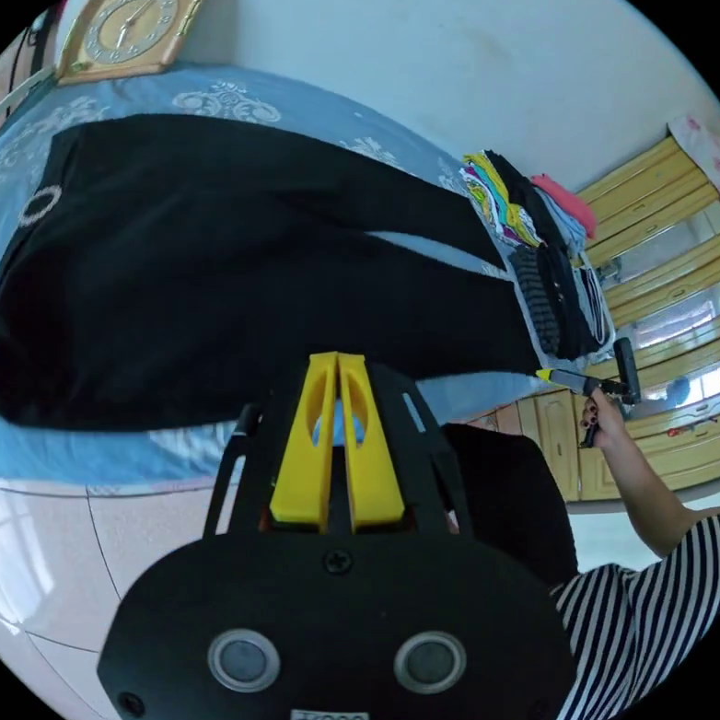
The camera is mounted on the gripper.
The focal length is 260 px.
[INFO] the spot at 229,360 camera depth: 9.8 inches
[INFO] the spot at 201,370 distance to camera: 9.0 inches
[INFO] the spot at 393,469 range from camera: 2.9 inches
